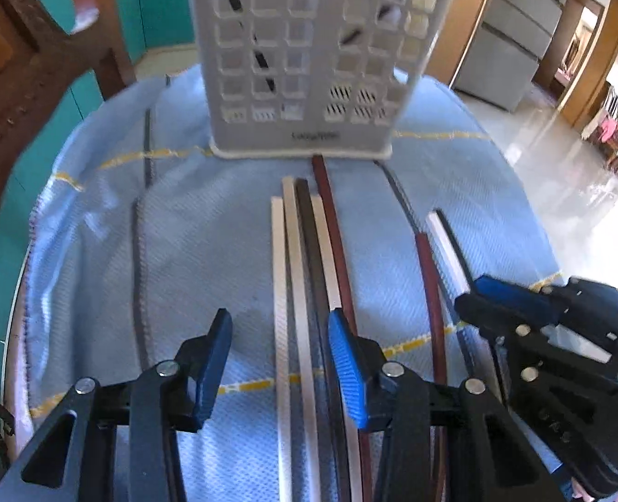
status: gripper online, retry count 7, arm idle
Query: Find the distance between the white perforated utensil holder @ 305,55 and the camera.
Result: 12.7 cm
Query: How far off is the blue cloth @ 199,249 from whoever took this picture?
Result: 14.4 cm
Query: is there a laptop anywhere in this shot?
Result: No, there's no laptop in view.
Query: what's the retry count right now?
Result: 7
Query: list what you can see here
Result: A perforated plastic basket, several thin white, black and dark red sticks, a blue cloth with yellow stripes, black and blue gripper fingers, and part of a carved wooden chair.
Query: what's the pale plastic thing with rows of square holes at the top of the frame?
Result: a plastic basket
